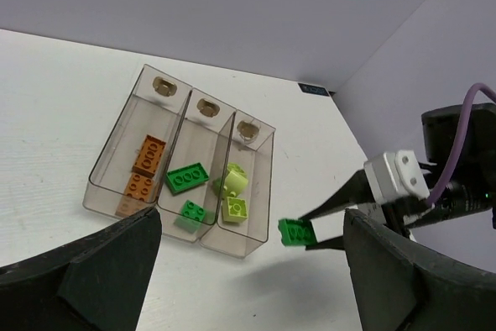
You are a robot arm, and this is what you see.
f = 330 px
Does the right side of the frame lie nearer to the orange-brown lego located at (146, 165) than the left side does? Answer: no
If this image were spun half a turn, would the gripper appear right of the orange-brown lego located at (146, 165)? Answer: no
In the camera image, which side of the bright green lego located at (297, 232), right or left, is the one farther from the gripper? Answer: right
